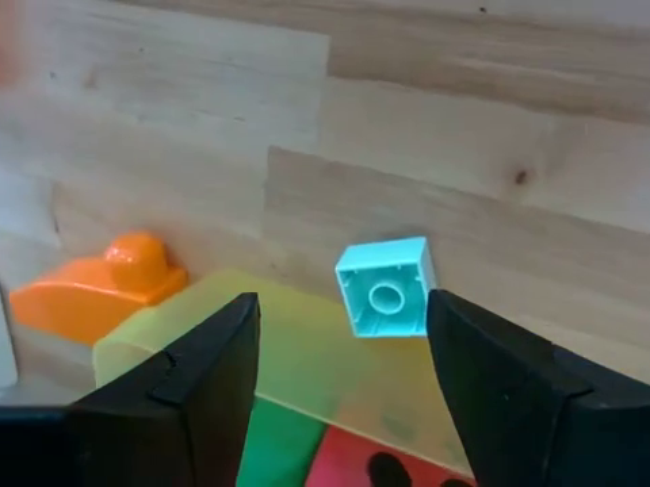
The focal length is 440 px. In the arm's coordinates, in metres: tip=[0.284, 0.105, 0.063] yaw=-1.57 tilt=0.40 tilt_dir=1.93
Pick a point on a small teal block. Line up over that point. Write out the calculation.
Small teal block: pixel (383, 287)
Going straight down, the gripper lands at: (409, 208)
Error right in the image ~ -0.003 m
Error up in the image ~ -0.025 m
Image right, in the arm's axes = (cos(yaw), sin(yaw)) = (cos(-1.57), sin(-1.57)) = (0.001, -1.000)
Image up, in the arm's axes = (-sin(yaw), cos(yaw)) = (1.000, 0.001)
Move = error right * image right + error up * image up = -0.003 * (0.001, -1.000) + (-0.025) * (1.000, 0.001) = (-0.025, 0.003) m
New position = tip + move = (0.284, 0.105) + (-0.025, 0.003) = (0.259, 0.108) m
Length of the move = sqrt((-0.025)**2 + 0.003**2) = 0.025 m
Already lined up (within 0.02 m)? 0.025 >= 0.02, so no
